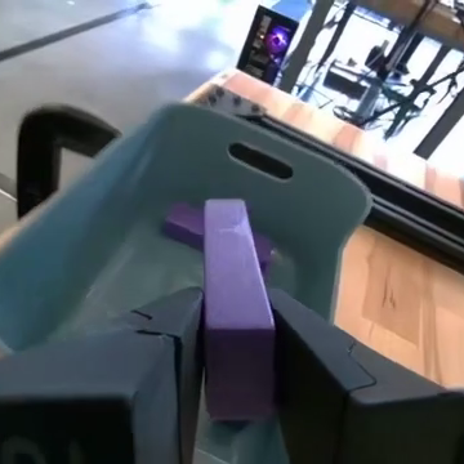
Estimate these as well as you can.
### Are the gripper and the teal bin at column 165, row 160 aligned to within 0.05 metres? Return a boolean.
true

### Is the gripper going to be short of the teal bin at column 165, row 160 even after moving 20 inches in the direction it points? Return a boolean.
false

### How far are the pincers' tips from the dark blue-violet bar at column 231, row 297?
0.019 metres

